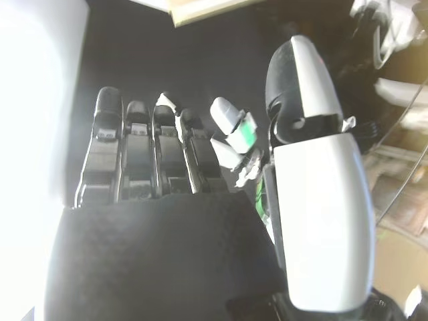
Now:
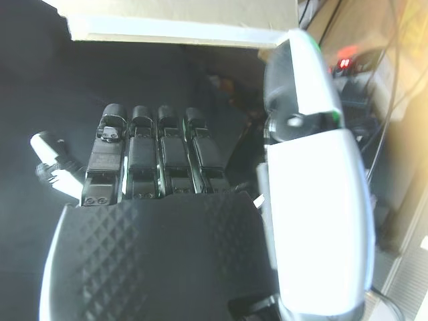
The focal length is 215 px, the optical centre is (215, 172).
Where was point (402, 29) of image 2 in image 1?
out of view
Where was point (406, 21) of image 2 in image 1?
out of view
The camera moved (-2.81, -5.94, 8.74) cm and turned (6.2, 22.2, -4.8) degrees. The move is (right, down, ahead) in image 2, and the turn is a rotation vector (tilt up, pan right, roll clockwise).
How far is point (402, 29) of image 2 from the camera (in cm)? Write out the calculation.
Match in image 1: out of view, so can't triangulate
Depth by eye ≈ 29.2 cm
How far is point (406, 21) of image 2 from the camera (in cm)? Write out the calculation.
Match in image 1: out of view, so can't triangulate
Depth by eye ≈ 29.0 cm
